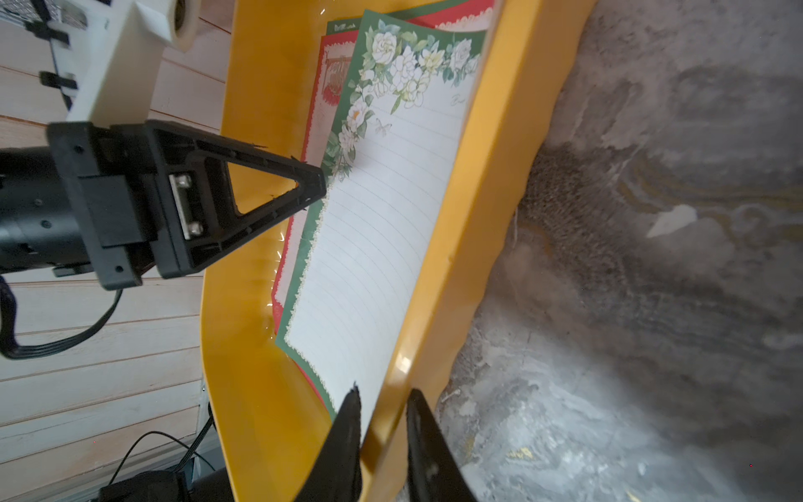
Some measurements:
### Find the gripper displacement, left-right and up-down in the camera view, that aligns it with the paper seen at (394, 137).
4 millimeters right, 68 millimeters up.

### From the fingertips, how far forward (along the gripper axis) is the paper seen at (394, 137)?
~114 millimeters.

